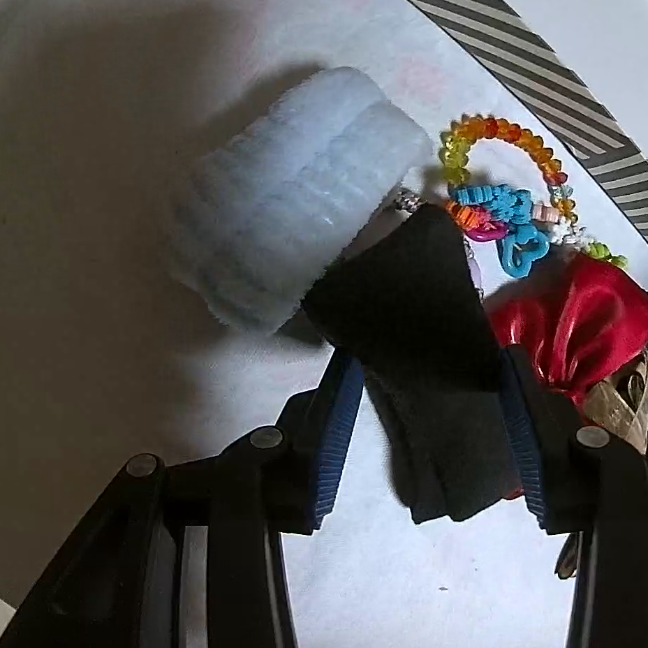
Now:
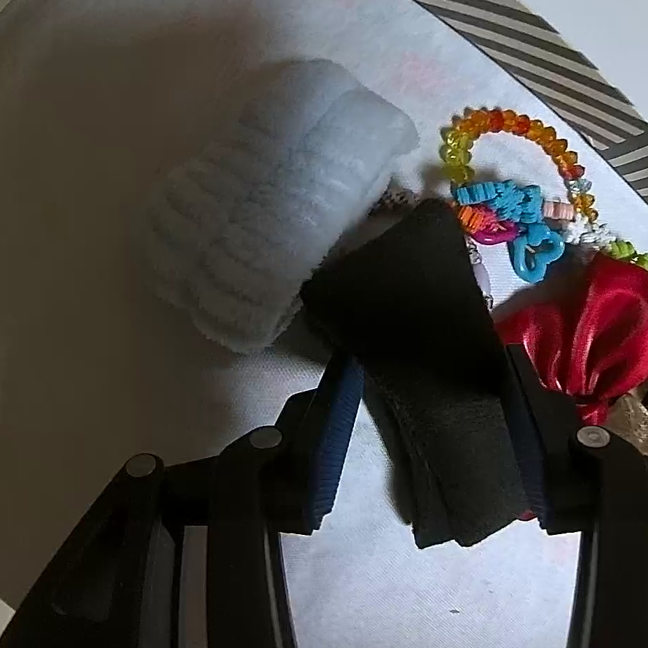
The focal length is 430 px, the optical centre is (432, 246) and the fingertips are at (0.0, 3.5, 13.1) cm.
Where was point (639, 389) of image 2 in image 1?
[613, 377]
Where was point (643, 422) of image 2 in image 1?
[617, 407]
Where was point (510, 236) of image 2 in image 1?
[500, 234]
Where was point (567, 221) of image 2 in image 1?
[552, 223]
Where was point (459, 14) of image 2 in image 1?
[460, 25]
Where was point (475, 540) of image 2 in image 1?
[465, 517]
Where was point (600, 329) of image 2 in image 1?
[579, 323]
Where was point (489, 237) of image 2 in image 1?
[482, 234]
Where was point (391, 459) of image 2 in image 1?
[389, 440]
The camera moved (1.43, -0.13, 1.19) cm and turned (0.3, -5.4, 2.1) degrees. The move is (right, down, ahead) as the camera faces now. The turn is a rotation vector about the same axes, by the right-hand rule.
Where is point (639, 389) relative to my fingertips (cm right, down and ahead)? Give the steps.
In image 1: (613, 377)
Lens distortion: too large to triangulate
Estimated depth ≈ 14.3 cm
Right of the camera ≈ 7.8 cm
Down from the camera ≈ 5.5 cm
From the fingertips = (right, down, depth) - fingertips = (7.8, 5.5, 14.3) - (0.0, 3.5, 13.1) = (7.8, 2.0, 1.2) cm
If I closed now, would that point be between the fingertips? no
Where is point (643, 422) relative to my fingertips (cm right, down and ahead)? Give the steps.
In image 1: (617, 407)
Lens distortion: too large to triangulate
Estimated depth ≈ 13.8 cm
Right of the camera ≈ 7.9 cm
Down from the camera ≈ 6.6 cm
From the fingertips = (right, down, depth) - fingertips = (7.9, 6.6, 13.8) - (0.0, 3.5, 13.1) = (7.9, 3.1, 0.7) cm
If I closed now, would that point be between the fingertips? no
